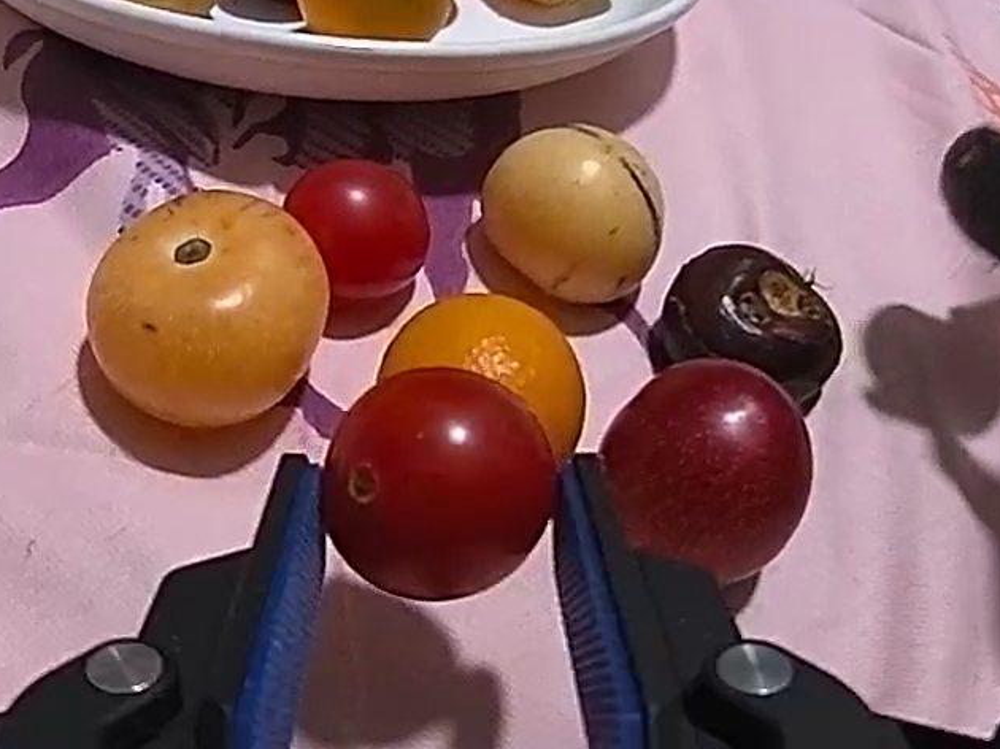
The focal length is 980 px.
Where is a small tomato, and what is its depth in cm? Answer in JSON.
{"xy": [359, 229], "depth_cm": 18.7}
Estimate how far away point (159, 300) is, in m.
0.155
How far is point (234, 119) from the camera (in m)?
0.234
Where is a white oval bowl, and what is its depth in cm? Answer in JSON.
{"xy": [70, 3], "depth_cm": 19.9}
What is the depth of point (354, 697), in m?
0.137
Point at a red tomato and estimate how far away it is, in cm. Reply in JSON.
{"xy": [435, 483], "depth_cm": 11.0}
